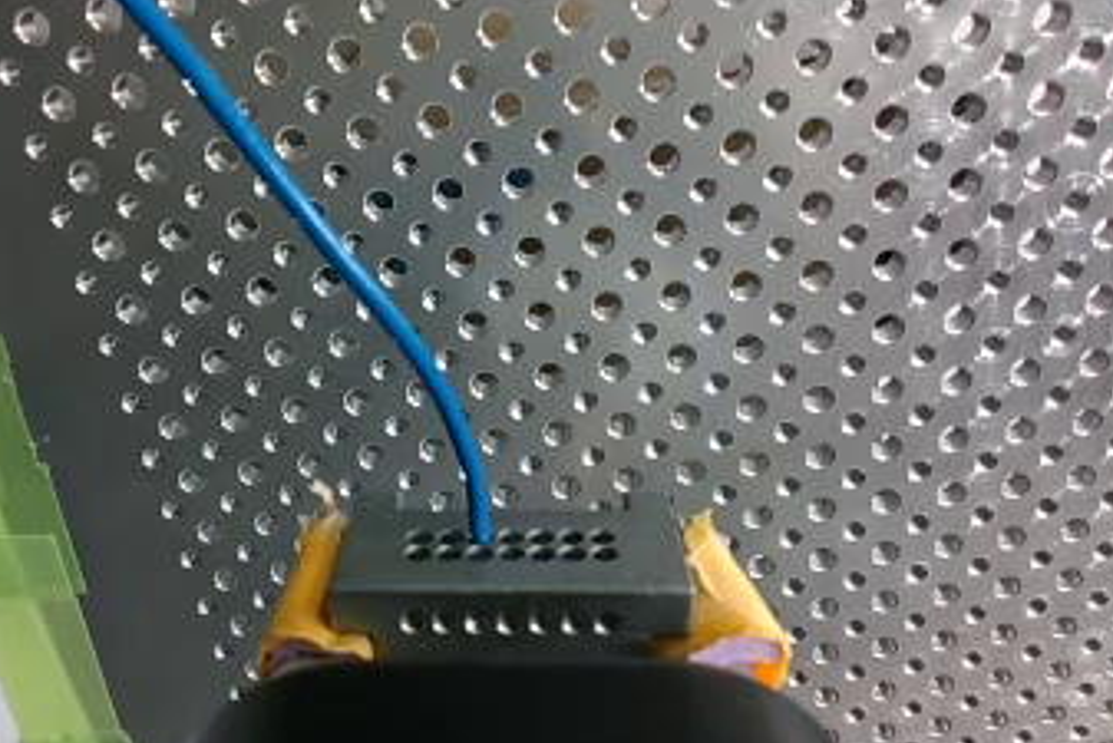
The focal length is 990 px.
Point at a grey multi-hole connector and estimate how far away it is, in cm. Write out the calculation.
Location: (576, 589)
Edge pixels: (335, 577), (688, 577)
Apparent size = 688 - 335 = 353 px
Real size ~ 4.0 cm
Distance from the camera = focal length * real size / apparent size = 990 * 4.0 / 353 = 11.2 cm
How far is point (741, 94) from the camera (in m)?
0.265
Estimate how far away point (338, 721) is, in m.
0.078
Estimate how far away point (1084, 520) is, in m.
0.323
